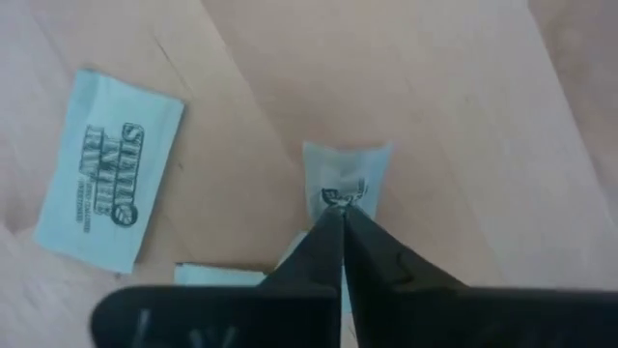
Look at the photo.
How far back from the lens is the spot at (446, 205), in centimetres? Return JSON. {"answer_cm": 11.2}
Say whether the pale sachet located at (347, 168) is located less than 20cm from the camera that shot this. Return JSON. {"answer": true}
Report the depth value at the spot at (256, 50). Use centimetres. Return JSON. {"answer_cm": 10.0}
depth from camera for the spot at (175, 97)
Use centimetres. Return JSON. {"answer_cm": 10.0}
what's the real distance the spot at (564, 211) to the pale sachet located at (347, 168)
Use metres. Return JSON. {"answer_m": 0.084}
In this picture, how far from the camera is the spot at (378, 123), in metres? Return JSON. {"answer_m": 0.106}
